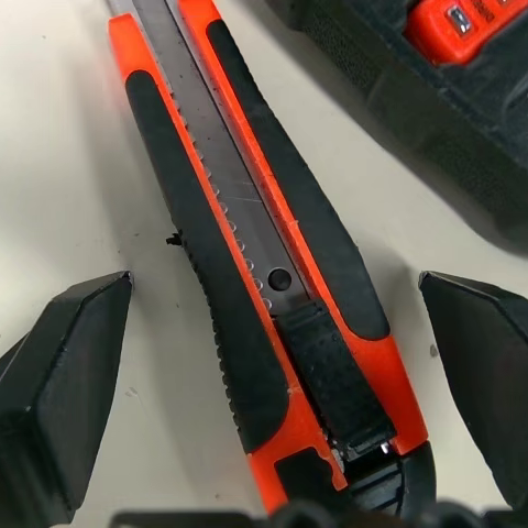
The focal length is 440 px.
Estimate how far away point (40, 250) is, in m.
0.100
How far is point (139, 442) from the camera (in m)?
0.091
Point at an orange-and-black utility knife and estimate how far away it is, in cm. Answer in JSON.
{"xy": [327, 415], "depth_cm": 7.8}
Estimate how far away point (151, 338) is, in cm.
9.7
